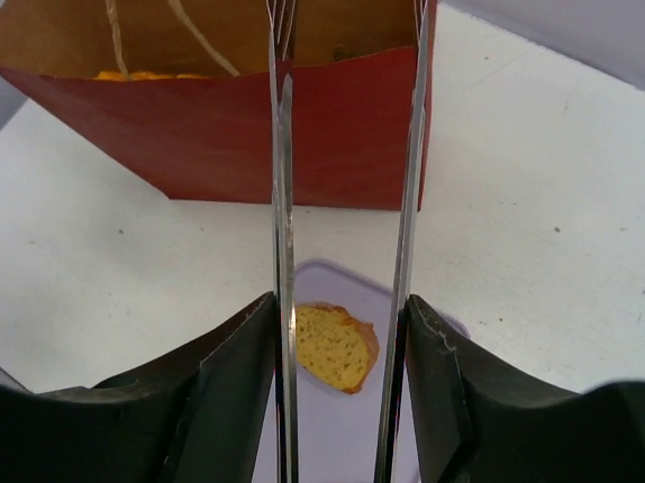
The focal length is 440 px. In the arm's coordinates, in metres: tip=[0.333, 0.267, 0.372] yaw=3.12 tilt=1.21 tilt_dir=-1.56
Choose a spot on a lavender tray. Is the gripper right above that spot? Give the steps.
Lavender tray: at (338, 424)
Spot straight below the gripper: (385, 373)
Gap right in the picture ≈ -0.051 m
Gap up in the picture ≈ -0.052 m
Picture right, in the arm's axes = (cos(yaw), sin(yaw)) = (cos(3.12), sin(3.12)) = (-1.000, 0.022)
Picture up, in the arm's axes = (-sin(yaw), cos(yaw)) = (-0.022, -1.000)
Move = gap right × picture right + gap up × picture up = -0.051 × (-1.000, 0.022) + (-0.052) × (-0.022, -1.000) = (0.052, 0.051) m
Goal = tip + move = (0.333, 0.267) + (0.052, 0.051) = (0.385, 0.318) m
Distance to move = √(0.052² + 0.051²) = 0.073 m
Lined up (within 0.02 m)? 0.073 ≥ 0.02, so no
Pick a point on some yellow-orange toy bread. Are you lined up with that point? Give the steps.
Yellow-orange toy bread: at (338, 347)
Spot straight below the gripper: (385, 373)
Gap right in the picture ≈ -0.049 m
Gap up in the picture ≈ 0.025 m
Picture right, in the arm's axes = (cos(yaw), sin(yaw)) = (cos(3.12), sin(3.12)) = (-1.000, 0.022)
Picture up, in the arm's axes = (-sin(yaw), cos(yaw)) = (-0.022, -1.000)
Move = gap right × picture right + gap up × picture up = -0.049 × (-1.000, 0.022) + 0.025 × (-0.022, -1.000) = (0.048, -0.026) m
Goal = tip + move = (0.333, 0.267) + (0.048, -0.026) = (0.381, 0.241) m
Distance to move = √(0.048² + (-0.026)²) = 0.055 m
Lined up (within 0.02 m)? 0.055 ≥ 0.02, so no
